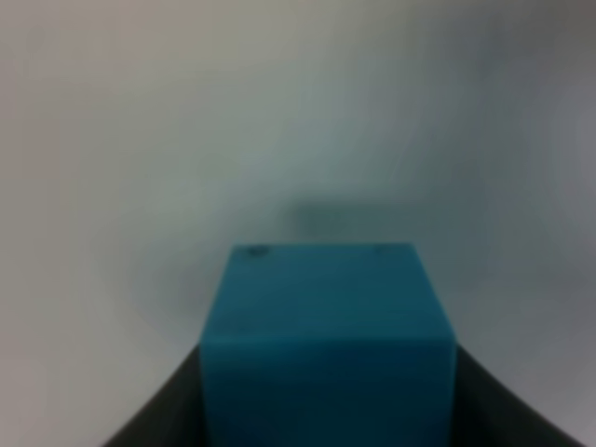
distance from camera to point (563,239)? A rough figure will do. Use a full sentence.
The photo places point (563,239) at a depth of 16 centimetres.
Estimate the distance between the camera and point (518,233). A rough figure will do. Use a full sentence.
The distance from the camera to point (518,233) is 15 centimetres.
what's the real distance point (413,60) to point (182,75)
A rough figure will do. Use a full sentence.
The vector from point (413,60) to point (182,75) has a length of 5 centimetres.
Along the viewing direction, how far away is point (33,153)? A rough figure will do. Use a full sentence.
Point (33,153) lies at roughly 14 centimetres from the camera.
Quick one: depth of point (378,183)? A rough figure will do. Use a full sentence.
The distance from the camera to point (378,183) is 15 centimetres.
